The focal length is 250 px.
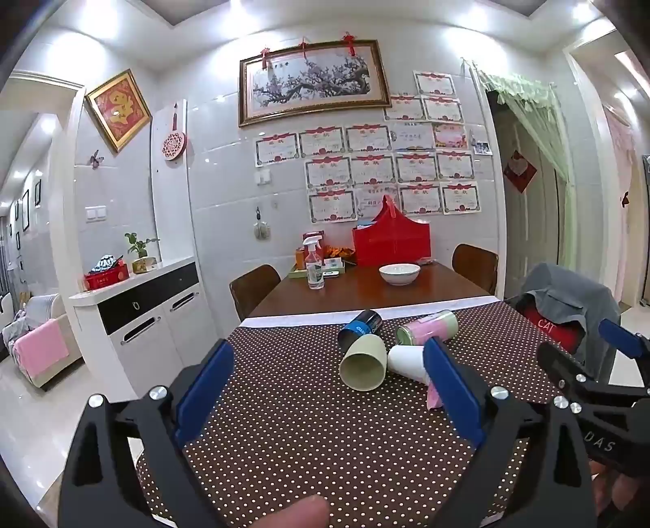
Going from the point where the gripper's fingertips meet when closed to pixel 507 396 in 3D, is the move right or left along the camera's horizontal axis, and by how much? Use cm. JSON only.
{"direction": "right", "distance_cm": 6.1}

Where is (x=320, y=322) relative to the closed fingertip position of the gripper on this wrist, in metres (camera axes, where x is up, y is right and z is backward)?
(-0.110, -0.019, -0.587)

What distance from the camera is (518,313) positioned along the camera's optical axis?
1.804 ft

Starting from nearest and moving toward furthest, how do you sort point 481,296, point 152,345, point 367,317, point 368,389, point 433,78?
point 368,389
point 367,317
point 481,296
point 152,345
point 433,78

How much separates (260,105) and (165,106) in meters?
0.88

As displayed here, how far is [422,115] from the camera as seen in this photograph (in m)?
1.28

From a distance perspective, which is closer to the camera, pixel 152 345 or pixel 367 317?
pixel 367 317

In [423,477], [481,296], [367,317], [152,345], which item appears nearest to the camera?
[423,477]

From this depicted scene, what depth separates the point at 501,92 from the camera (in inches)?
44.13

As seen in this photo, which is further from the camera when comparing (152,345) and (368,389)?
(152,345)

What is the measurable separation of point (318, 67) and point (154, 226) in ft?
5.34

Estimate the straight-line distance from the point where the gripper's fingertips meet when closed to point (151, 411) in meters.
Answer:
0.09

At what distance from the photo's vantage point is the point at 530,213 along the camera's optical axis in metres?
1.76

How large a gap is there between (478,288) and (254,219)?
1309 millimetres

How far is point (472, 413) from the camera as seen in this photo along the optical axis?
0.06 meters

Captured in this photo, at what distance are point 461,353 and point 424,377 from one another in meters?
0.16

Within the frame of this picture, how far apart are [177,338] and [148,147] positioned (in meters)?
1.46

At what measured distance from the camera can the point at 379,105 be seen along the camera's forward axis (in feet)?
4.20

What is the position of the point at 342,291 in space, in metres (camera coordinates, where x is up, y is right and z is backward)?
(-0.073, 0.059, -0.982)

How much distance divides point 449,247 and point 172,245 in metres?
1.92

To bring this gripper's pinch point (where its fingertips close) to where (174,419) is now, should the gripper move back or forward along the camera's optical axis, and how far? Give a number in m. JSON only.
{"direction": "back", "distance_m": 0.070}

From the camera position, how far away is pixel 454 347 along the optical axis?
0.48 metres

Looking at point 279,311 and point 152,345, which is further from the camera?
point 152,345

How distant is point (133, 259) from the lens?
1.25 metres

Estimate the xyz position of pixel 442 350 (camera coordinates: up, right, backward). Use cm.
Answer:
(-3.4, 5.0, -9.7)

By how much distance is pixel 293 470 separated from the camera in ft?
0.83

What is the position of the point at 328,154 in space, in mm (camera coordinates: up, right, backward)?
(713, 4, -1398)
